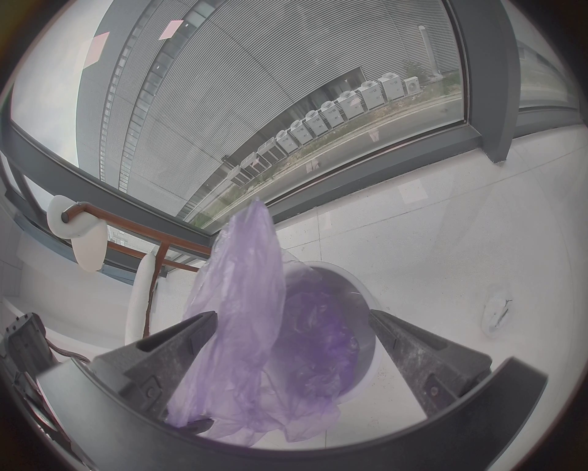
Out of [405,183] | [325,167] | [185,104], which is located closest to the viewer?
[185,104]

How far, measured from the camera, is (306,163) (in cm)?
52.5

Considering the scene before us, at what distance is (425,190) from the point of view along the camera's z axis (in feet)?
1.231

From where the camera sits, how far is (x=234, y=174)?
560 millimetres

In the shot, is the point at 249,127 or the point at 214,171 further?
the point at 214,171

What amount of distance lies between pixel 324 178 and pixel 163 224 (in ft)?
2.957

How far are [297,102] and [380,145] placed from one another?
0.293 m

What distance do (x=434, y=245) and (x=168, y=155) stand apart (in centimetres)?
88.2

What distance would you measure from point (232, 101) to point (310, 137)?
0.245 metres

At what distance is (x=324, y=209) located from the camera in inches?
22.93

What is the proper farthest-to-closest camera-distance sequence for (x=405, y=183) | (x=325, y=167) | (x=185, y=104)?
(x=325, y=167) > (x=405, y=183) > (x=185, y=104)

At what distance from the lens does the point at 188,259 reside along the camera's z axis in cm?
122.3

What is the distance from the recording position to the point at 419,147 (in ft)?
1.234

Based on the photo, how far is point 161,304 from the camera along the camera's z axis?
1557 mm

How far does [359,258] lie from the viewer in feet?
1.436

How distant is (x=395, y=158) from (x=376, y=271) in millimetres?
349

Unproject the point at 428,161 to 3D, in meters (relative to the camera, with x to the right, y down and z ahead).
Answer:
(0.424, -0.233, 0.377)

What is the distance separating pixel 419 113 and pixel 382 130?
0.425 ft

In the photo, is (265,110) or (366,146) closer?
(265,110)

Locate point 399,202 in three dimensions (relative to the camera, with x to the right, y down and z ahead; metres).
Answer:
(0.316, -0.099, 0.418)

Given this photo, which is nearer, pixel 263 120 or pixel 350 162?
pixel 263 120

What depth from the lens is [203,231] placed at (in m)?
0.948

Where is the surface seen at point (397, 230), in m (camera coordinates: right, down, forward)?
(0.291, -0.015, 0.396)
